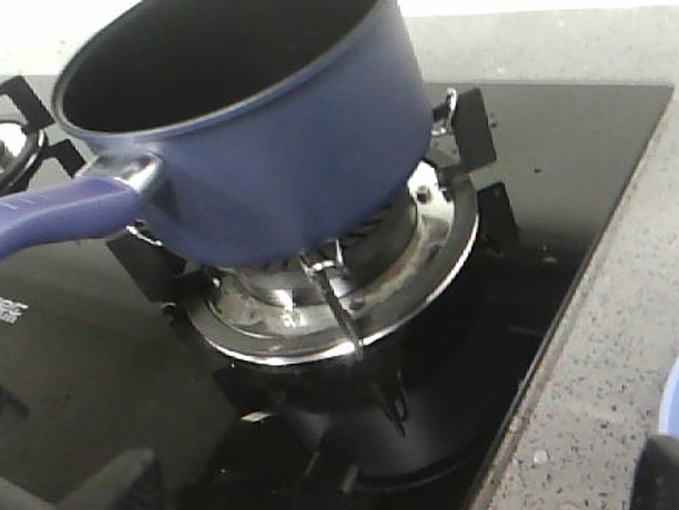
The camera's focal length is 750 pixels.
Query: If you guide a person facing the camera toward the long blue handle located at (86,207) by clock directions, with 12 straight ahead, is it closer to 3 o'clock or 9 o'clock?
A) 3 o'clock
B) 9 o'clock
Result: A) 3 o'clock
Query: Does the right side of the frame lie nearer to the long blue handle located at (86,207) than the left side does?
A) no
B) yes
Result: A) no
